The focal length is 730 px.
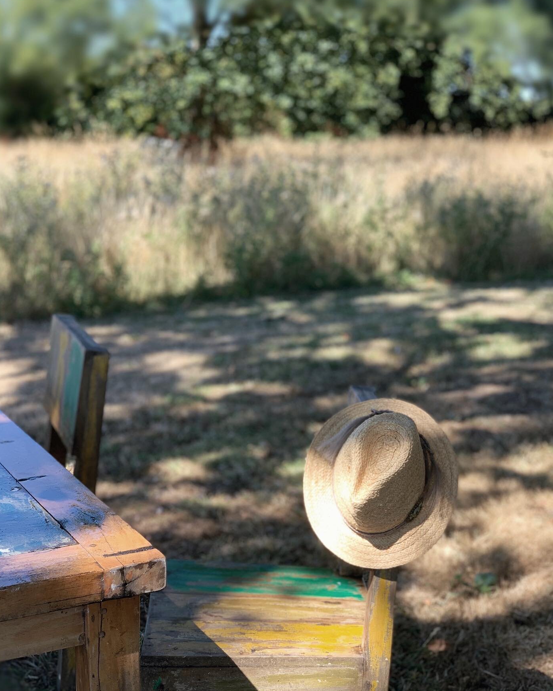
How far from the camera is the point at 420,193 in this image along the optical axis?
901 cm

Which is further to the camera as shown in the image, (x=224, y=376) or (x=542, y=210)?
(x=542, y=210)

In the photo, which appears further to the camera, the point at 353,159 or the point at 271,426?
the point at 353,159

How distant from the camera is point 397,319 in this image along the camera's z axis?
6.46 meters

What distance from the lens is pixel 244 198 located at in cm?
814

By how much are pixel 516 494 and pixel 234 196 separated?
215 inches

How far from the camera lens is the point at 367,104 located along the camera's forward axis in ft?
59.4

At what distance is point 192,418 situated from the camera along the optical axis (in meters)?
4.41

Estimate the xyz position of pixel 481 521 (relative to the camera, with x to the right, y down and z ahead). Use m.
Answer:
(0.92, 0.79, 3.27)

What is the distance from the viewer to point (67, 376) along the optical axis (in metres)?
2.32

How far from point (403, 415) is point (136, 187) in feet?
21.5

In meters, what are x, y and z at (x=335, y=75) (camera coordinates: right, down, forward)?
(1.11, -5.07, 13.76)

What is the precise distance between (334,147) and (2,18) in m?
13.1

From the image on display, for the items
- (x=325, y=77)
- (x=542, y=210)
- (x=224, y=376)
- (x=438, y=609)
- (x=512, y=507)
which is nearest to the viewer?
(x=438, y=609)

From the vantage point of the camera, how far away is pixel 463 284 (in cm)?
834

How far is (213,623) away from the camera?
6.09ft

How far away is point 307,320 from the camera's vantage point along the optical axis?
659 centimetres

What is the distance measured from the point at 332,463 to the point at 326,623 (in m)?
0.45

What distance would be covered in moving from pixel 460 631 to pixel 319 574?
736 millimetres

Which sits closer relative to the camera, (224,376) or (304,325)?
(224,376)

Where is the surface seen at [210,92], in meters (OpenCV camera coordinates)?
(-0.73, -2.82, 8.16)

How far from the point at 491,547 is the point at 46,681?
1.82 m

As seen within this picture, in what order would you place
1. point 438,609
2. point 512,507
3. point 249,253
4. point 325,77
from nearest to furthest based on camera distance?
point 438,609
point 512,507
point 249,253
point 325,77
